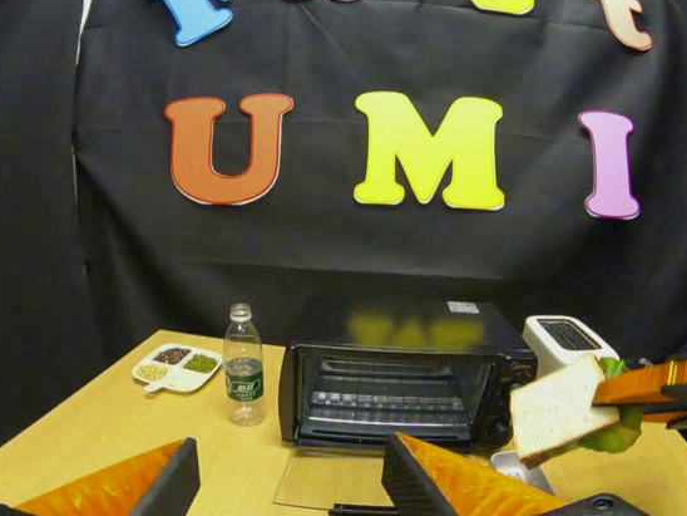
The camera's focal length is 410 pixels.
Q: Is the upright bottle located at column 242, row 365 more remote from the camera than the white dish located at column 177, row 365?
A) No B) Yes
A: A)
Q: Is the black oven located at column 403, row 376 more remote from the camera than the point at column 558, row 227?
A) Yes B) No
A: B)
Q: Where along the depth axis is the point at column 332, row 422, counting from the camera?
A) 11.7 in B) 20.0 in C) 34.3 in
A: B)
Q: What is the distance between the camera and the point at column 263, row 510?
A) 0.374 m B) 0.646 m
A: A)
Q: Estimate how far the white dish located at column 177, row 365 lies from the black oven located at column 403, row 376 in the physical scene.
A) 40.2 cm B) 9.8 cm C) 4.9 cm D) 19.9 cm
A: A)
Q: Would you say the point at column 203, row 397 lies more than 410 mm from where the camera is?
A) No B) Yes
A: B)
